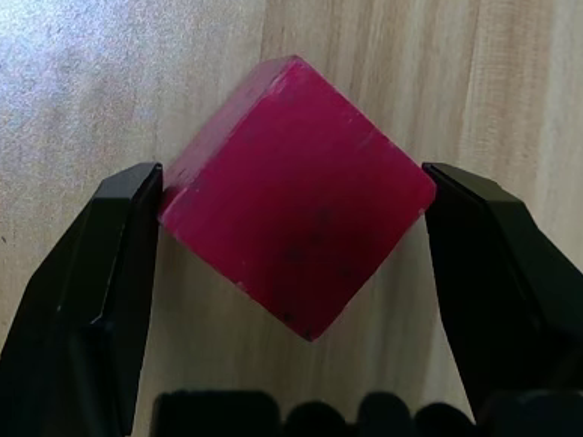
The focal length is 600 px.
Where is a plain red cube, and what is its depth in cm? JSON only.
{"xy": [300, 199], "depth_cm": 11.0}
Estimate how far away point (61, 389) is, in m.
0.074
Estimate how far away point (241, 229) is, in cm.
11.0
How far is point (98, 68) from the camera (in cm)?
13.9
